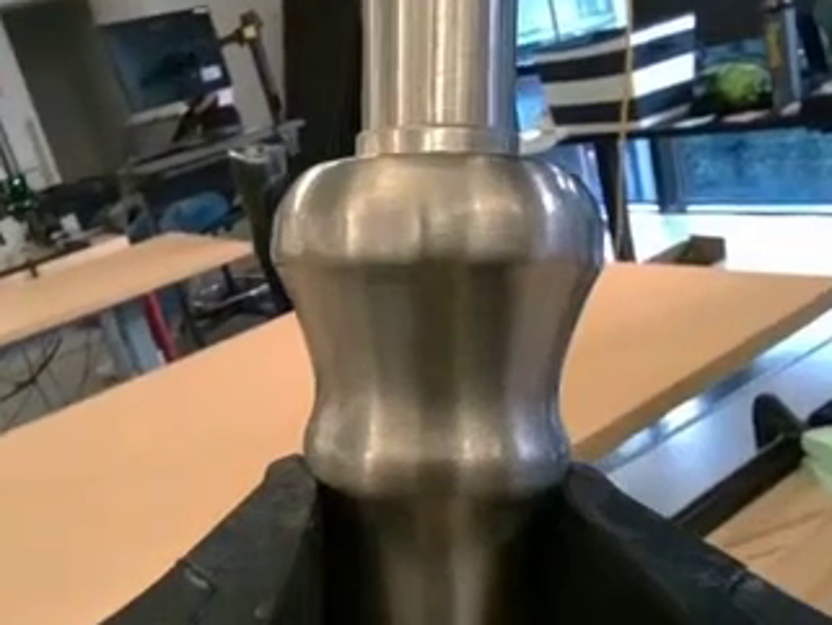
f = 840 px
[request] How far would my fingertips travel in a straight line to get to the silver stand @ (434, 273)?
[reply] 4.1 cm in a straight line.
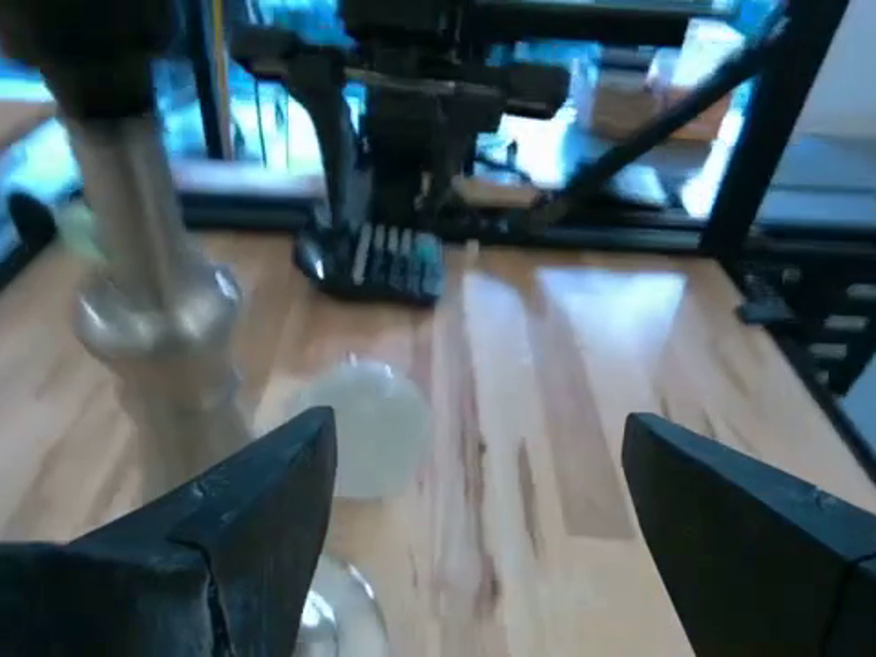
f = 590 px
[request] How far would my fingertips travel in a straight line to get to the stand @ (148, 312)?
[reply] 7.6 cm in a straight line.
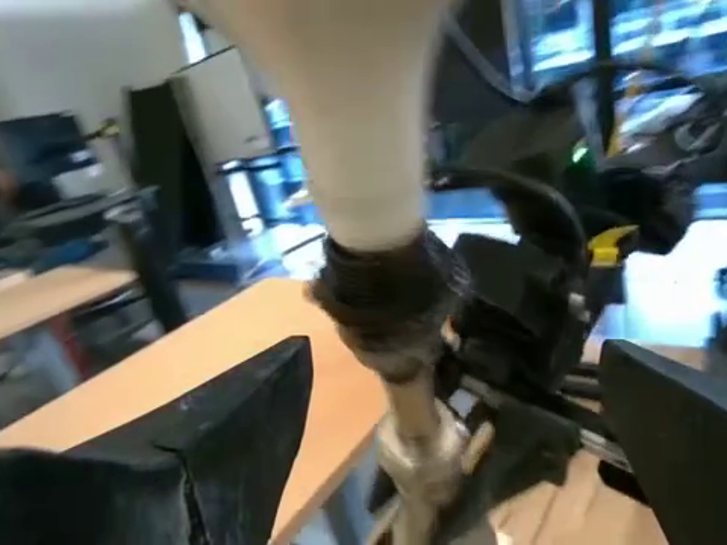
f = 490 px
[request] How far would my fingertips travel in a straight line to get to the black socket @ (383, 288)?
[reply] 4.5 cm in a straight line.
